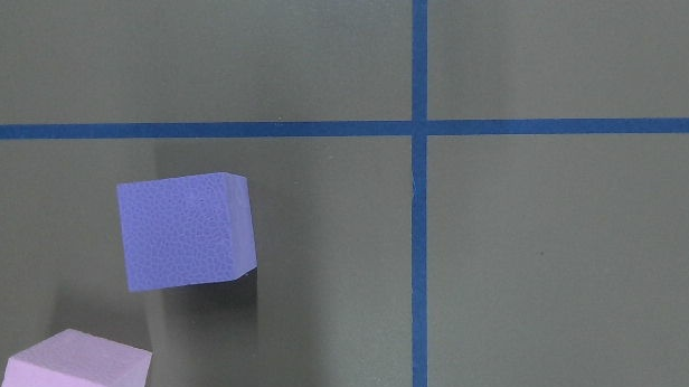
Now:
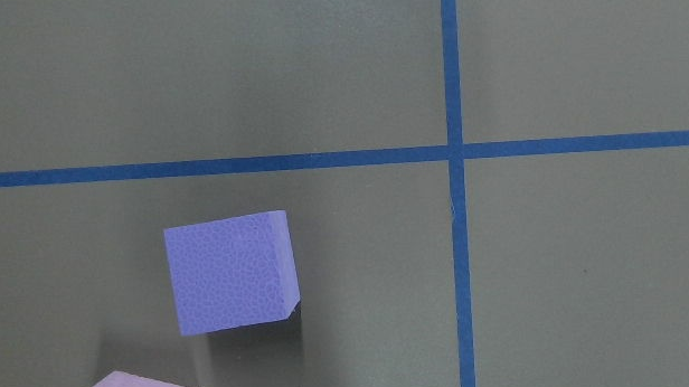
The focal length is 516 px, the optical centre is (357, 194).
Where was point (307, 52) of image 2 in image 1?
[276, 20]
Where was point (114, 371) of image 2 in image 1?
[68, 329]
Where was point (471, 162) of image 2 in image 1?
[434, 139]
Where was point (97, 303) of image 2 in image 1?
[55, 260]
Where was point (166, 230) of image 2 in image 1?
[119, 186]
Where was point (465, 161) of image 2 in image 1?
[428, 137]
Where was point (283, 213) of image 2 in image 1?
[244, 178]
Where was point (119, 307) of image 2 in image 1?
[76, 265]
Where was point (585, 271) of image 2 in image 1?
[542, 253]
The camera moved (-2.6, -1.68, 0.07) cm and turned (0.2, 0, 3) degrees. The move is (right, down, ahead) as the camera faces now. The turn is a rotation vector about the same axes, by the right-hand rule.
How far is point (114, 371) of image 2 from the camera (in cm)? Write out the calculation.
Match in image 1: (68, 329)
Lens distortion: small
Corrected for the turn = (68, 329) rotated by (-0.2, 0, -3) degrees = (75, 346)
Disparity in x = 75 - 114 = -39 px
Pixels from centre = 75 - 357 = -282 px
Depth = (focal length × move right - pixels from centre × move ahead) / disparity = (516 × (-2.6) - (-282) × 0.07) / (-39) = (-1341.6 - (-19.74)) / (-39) = -1321.86 / (-39) = 33.9 cm
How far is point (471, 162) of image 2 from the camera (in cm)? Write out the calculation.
Match in image 1: (434, 139)
Lens distortion: small
Corrected for the turn = (434, 139) rotated by (-0.2, 0, -3) degrees = (431, 137)
Disparity in x = 431 - 471 = -40 px
Pixels from centre = 431 - 357 = 74 px
Depth = (focal length × move right - pixels from centre × move ahead) / disparity = (516 × (-2.6) - 74 × 0.07) / (-40) = (-1341.6 - 5.18) / (-40) = -1346.78 / (-40) = 33.7 cm
